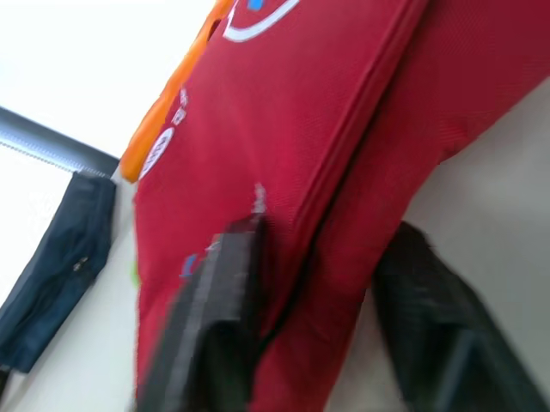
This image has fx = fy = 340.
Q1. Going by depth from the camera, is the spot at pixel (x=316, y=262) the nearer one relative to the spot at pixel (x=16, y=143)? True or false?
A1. True

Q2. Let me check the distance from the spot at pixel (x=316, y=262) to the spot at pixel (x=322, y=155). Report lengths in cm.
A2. Best guess: 2.4 centimeters.

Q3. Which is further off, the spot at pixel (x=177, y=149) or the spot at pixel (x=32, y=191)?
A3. The spot at pixel (x=32, y=191), I'd say.

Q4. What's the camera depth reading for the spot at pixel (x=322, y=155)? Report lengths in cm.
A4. It's about 7.3 centimeters away.

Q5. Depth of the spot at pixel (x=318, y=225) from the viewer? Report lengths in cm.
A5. About 7.5 centimeters from the camera.

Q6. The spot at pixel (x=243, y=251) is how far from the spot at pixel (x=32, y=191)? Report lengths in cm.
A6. Around 75.5 centimeters.

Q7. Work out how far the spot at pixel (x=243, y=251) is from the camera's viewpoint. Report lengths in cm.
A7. The spot at pixel (x=243, y=251) sits about 6.8 centimeters away.

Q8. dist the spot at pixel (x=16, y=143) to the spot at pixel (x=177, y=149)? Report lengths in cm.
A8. 65.0 centimeters or so.

